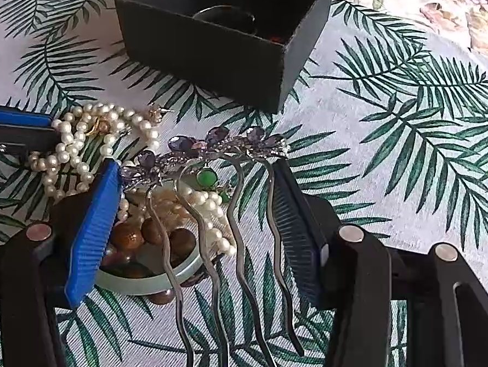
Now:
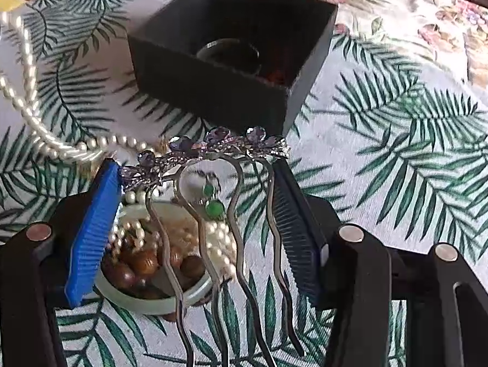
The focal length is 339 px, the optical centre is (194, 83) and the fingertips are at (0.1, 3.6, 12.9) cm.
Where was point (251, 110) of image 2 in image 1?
[246, 70]
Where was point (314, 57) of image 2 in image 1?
[312, 16]
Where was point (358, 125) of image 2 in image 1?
[361, 91]
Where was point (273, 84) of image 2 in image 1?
[268, 41]
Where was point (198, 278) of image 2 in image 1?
[186, 255]
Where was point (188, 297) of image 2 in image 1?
[177, 275]
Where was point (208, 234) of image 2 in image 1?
[199, 206]
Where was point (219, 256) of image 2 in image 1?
[210, 230]
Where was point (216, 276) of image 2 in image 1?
[208, 253]
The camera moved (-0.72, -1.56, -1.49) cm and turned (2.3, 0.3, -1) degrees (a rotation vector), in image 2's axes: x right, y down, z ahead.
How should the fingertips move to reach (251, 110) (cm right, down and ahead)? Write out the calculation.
Same point in image 1: (246, 70)
Lens distortion: small
With the camera's turn undone = (246, 70) rotated by (-2.3, -0.3, 1) degrees = (244, 85)
Shift in y = 85 - 110 = -25 px
Pixels from centre = 85 - 83 = 2 px
Depth = (focal length × move down - pixels from centre × move ahead) / shift = (339 × (-1.56) - 2 × (-1.49)) / (-25) = (-528.84 - (-2.98)) / (-25) = -525.86 / (-25) = 21.0 cm
Right of the camera = (x - centre x) × depth / focal length = (251 - 194) × 21.0 / 339 = 3.5 cm
Down from the camera = (y - centre y) × depth / focal length = (110 - 83) × 21.0 / 339 = 1.7 cm
From the fingertips = (right, down, depth) - fingertips = (3.5, 1.7, 21.0) - (0.1, 3.6, 12.9) = (3.4, -1.9, 8.1) cm
Between the fingers? no
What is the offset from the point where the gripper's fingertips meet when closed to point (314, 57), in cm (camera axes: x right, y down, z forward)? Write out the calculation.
Same point in image 1: (312, 16)
Lens distortion: too large to triangulate
Depth ≈ 23.1 cm
Right of the camera ≈ 8.6 cm
Down from the camera ≈ -1.8 cm
From the fingertips = (right, down, depth) - fingertips = (8.6, -1.8, 23.1) - (0.1, 3.6, 12.9) = (8.5, -5.4, 10.2) cm
Between the fingers? no
